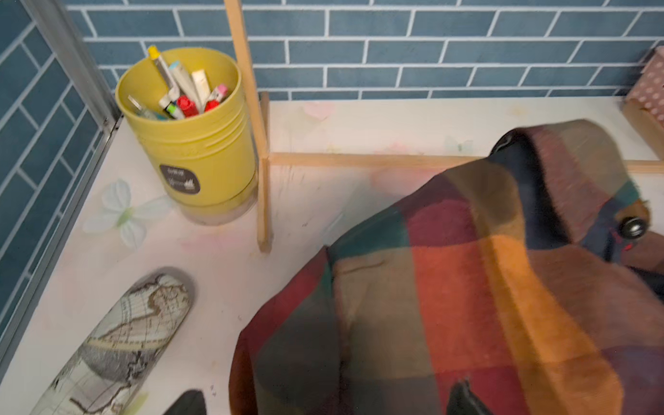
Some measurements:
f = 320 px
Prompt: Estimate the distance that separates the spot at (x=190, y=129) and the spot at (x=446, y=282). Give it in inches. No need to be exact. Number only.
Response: 9

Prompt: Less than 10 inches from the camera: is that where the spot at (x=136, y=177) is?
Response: No

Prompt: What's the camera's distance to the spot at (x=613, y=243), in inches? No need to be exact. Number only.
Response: 7

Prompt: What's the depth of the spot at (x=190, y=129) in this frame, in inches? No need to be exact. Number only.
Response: 11

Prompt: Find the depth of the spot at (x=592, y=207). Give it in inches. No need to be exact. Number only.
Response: 7

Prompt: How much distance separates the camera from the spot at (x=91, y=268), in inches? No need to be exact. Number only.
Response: 14

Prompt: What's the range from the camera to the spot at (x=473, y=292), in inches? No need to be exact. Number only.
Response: 6

